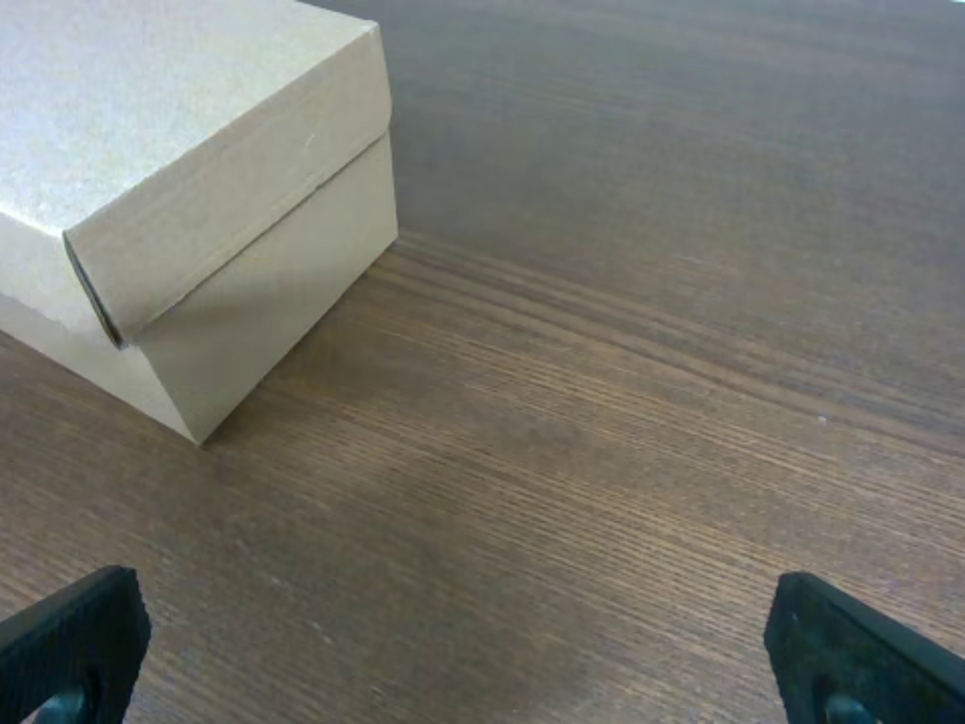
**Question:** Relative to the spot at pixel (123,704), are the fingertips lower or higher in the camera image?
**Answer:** higher

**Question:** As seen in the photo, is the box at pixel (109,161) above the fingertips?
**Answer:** yes

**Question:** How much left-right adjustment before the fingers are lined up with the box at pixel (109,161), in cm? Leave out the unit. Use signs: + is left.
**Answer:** 9.5

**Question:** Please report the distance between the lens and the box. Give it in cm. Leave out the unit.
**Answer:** 17.4

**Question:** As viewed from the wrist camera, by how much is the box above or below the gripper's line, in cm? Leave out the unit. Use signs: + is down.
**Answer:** -4.7

